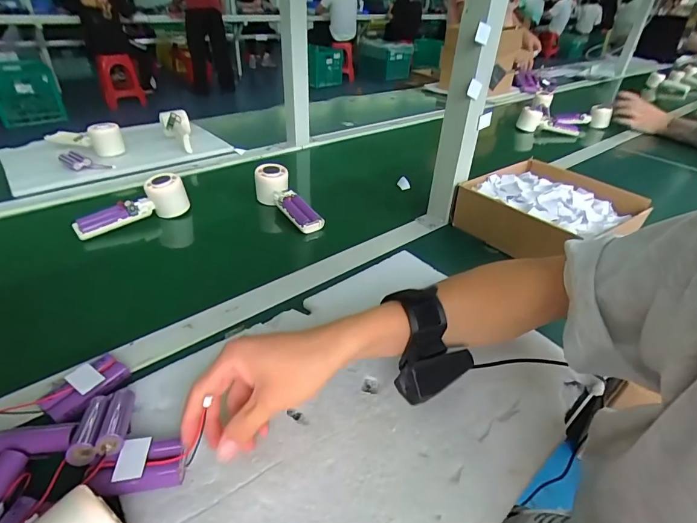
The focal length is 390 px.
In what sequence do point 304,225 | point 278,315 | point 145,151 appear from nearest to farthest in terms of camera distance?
1. point 278,315
2. point 304,225
3. point 145,151

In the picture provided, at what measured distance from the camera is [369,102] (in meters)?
1.352

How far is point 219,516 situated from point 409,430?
16.0 cm

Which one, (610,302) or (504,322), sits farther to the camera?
(504,322)

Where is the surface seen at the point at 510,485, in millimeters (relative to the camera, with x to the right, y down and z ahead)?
(124, 172, 298)

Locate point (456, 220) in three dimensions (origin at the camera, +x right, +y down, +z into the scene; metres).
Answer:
(0.176, -0.067, 0.632)

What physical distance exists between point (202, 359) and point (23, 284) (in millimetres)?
350

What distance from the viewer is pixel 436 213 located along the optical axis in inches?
25.43

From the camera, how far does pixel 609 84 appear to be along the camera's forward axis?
1928 millimetres

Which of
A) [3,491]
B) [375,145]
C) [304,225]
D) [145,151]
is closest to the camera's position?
[3,491]

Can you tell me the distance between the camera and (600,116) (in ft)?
3.820

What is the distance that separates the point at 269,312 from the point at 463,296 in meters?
0.218

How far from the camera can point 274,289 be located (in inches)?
19.41

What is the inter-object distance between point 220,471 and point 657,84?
2.402 m

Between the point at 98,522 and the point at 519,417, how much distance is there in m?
0.325

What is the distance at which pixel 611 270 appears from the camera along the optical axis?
305 mm

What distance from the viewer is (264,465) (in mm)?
305

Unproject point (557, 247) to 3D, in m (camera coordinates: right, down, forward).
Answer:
(0.268, -0.018, 0.501)

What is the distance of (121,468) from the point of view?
0.280 m

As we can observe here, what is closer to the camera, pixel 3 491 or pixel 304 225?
pixel 3 491

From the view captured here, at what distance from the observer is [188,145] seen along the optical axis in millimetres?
810

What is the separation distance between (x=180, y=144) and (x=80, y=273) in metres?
0.395

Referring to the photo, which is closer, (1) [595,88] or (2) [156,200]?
(2) [156,200]
